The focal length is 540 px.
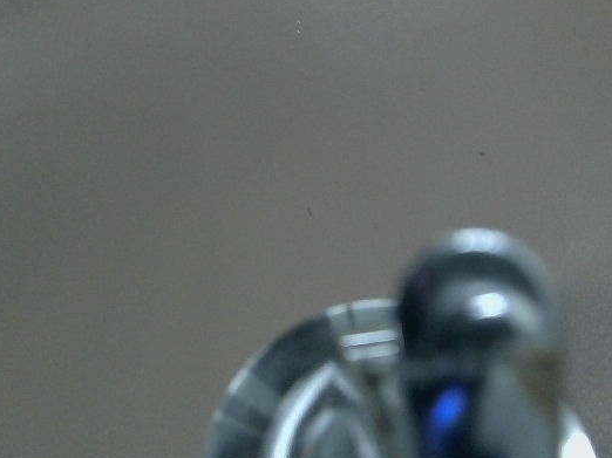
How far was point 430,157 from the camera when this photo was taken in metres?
0.284

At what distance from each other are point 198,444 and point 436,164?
17.6cm

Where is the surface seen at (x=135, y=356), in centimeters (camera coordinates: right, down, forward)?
(-7.8, 5.9, 25.1)

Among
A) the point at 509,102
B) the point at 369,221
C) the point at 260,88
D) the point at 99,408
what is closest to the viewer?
the point at 99,408

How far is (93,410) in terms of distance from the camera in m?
0.242

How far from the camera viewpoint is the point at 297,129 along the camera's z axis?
303 mm

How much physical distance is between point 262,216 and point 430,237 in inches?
3.36

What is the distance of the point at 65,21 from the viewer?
14.58 inches

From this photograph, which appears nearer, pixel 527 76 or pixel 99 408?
pixel 99 408

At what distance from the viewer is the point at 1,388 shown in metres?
0.251

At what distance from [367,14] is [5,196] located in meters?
0.240

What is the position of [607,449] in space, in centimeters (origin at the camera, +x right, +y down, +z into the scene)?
(11.8, 8.6, 21.0)

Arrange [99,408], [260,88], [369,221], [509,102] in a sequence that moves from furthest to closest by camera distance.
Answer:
[260,88] > [509,102] > [369,221] > [99,408]

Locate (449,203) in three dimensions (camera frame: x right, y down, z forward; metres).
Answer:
(0.072, -0.013, 0.270)

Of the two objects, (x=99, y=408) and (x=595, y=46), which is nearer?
(x=99, y=408)

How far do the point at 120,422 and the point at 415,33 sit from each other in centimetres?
26.6

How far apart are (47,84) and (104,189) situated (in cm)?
9.7

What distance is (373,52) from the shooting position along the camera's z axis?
0.324 meters

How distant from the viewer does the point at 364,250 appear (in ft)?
0.862

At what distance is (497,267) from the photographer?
0.822 ft

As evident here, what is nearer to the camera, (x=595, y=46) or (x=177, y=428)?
(x=177, y=428)

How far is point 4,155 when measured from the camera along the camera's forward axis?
31.9 cm

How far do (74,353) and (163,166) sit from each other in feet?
0.353
